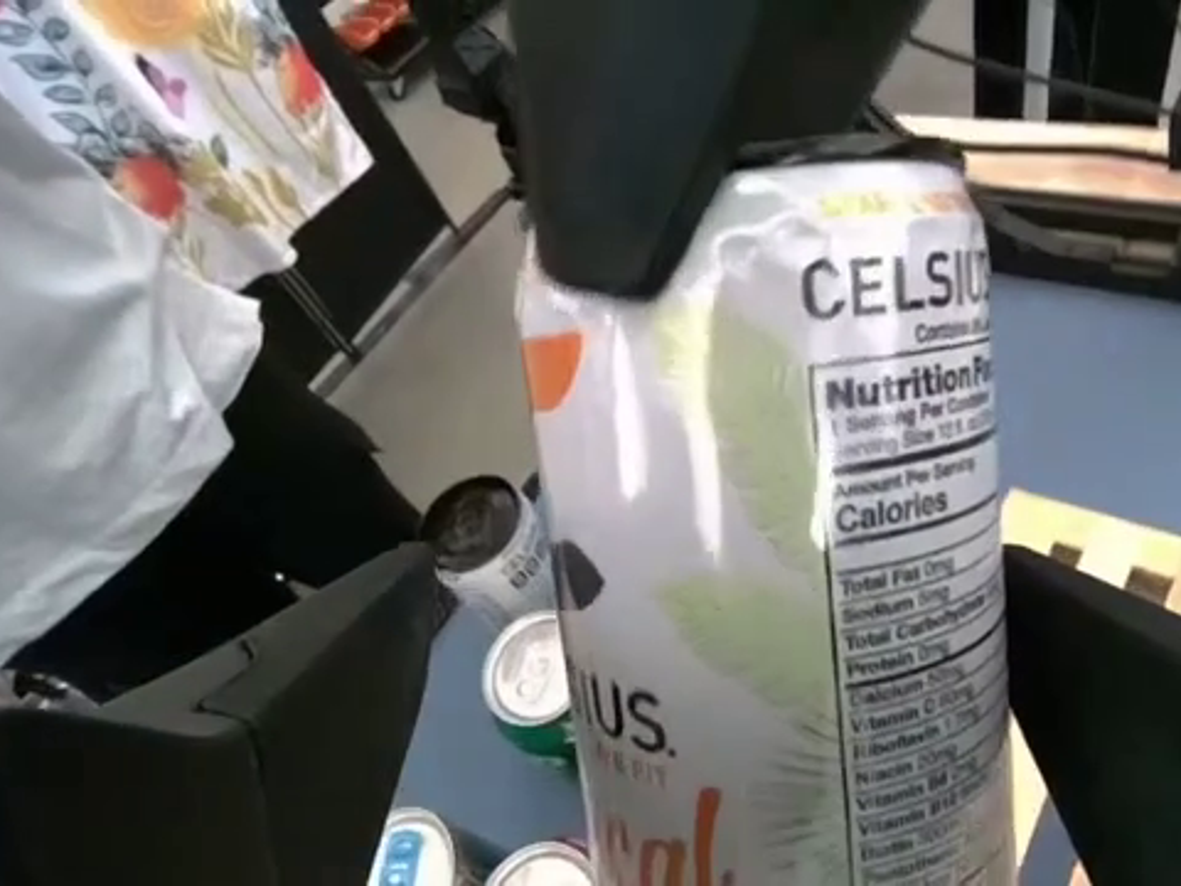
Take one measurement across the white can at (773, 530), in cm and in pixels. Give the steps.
Real size ≈ 4.3 cm
Opposite edges: (558, 540), (998, 520)
Size in the image = √((998 − 558)² + (540 − 520)²) = 440 px
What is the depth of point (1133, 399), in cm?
46.9
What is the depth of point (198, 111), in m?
1.576
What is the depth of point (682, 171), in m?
0.065
